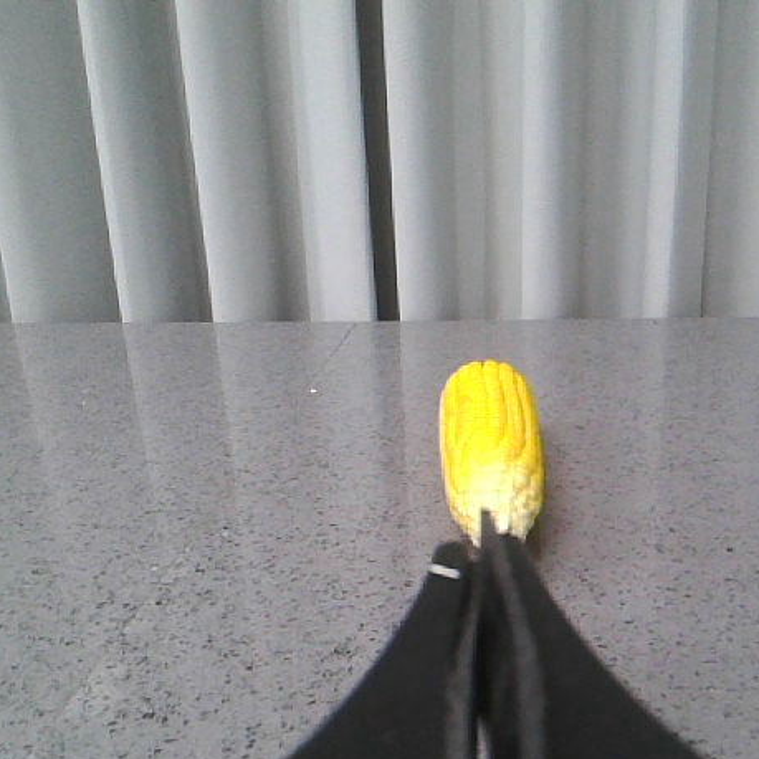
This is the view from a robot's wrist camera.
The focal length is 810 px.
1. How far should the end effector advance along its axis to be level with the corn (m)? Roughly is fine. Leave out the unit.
0.24
